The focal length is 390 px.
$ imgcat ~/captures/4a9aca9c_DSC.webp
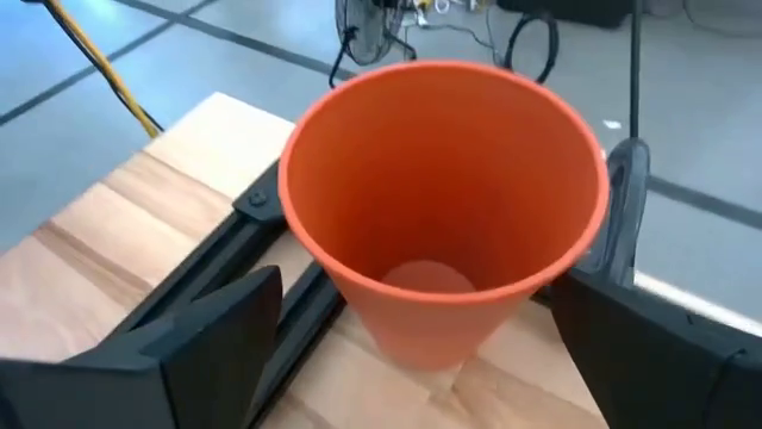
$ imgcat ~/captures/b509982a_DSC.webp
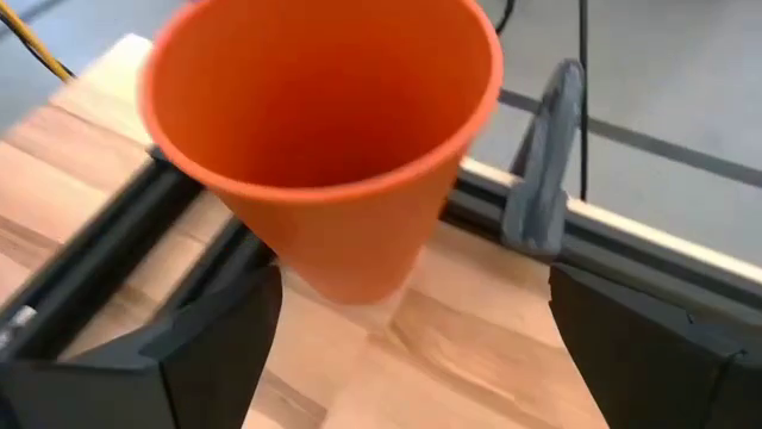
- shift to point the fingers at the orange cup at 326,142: left by 3.3 centimetres / up by 3.2 centimetres
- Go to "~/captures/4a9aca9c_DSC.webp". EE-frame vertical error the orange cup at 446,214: up by 0.6 centimetres
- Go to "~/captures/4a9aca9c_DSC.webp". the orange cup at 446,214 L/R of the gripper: right
